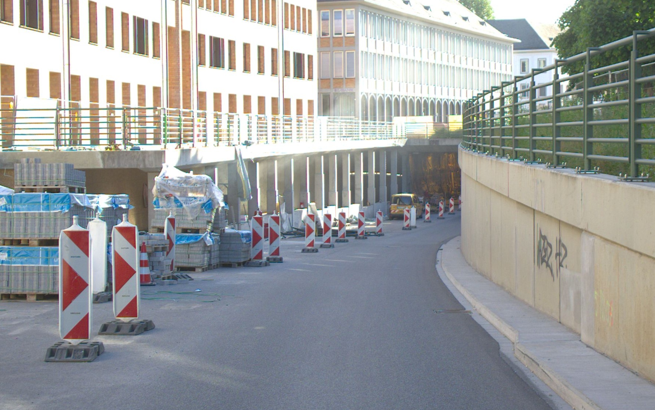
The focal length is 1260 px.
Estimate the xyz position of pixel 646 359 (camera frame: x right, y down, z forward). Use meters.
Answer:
(2.42, 1.17, 9.57)

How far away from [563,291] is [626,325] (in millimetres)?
3870

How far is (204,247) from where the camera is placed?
87.0 feet

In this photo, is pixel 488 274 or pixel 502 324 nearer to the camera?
pixel 502 324

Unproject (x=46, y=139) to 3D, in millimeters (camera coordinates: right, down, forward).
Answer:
(-10063, -2349, 45009)

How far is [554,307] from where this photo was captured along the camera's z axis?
48.8ft

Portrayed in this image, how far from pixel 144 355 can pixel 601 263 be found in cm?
434

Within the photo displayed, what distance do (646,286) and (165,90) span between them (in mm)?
67335

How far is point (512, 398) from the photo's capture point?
372 inches

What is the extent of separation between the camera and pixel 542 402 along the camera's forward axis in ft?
30.5

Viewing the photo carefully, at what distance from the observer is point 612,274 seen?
10741 millimetres

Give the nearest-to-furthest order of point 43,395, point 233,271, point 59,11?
point 43,395 < point 233,271 < point 59,11

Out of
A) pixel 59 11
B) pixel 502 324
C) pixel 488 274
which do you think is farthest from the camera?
pixel 59 11

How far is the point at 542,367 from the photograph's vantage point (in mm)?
10739

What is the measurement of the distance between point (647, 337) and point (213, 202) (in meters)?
18.4

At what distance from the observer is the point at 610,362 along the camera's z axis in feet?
34.4

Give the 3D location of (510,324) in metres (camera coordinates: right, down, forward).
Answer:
(2.05, 1.33, 14.11)

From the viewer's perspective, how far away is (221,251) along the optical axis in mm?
27650

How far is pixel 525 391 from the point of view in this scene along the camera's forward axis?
9.93 m

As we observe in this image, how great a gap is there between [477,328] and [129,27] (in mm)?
54626

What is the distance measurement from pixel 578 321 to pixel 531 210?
13.9 ft

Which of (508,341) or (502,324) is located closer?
(508,341)

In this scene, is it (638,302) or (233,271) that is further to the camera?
(233,271)
